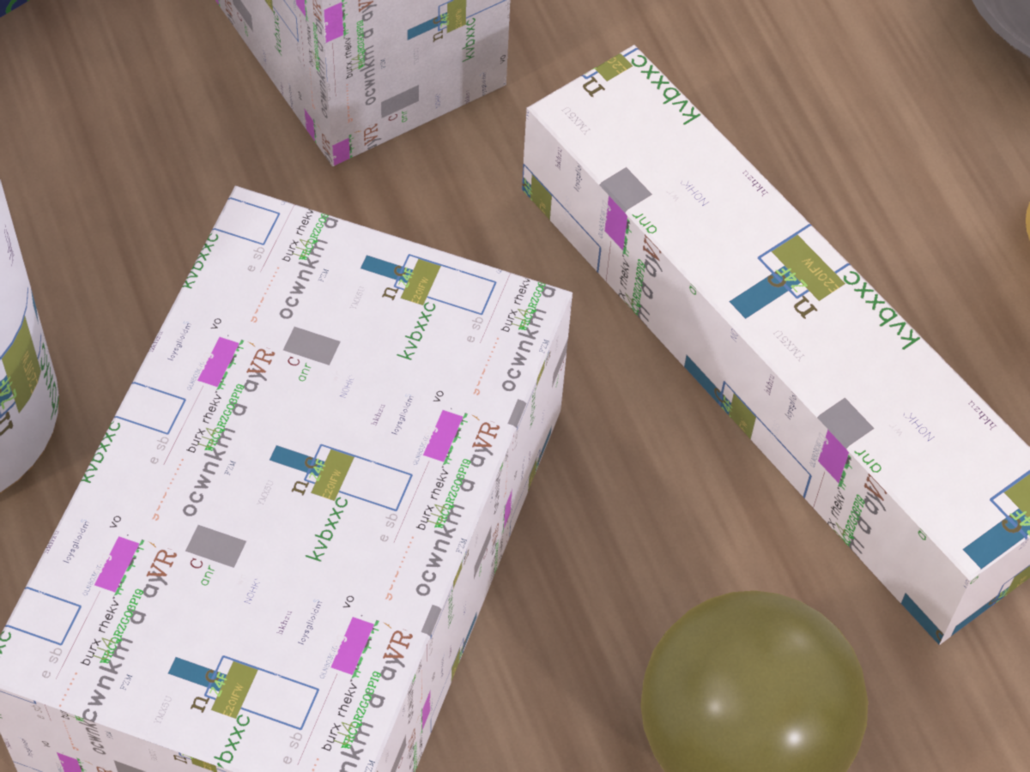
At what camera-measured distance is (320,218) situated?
59.2 cm

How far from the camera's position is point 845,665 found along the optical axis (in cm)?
54.8

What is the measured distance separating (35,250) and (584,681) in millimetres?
209

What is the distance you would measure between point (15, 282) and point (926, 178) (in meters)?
0.281

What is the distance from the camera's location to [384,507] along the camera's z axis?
54.9cm

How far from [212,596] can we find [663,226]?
0.561 feet

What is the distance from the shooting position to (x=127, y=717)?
519 millimetres

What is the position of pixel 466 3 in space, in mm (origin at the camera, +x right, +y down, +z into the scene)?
(-14, -111, 650)

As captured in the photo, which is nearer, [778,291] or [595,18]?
[778,291]

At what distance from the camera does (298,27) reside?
643mm

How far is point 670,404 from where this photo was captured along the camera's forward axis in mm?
640

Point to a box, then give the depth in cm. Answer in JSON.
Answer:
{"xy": [786, 340], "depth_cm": 60.3}

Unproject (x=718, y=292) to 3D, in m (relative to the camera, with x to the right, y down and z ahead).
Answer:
(0.056, -0.025, 0.610)

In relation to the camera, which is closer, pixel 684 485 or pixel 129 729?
pixel 129 729

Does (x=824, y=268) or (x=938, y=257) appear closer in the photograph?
(x=824, y=268)

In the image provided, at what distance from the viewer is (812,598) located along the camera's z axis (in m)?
0.610

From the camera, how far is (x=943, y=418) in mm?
592

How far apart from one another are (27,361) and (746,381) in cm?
19.4
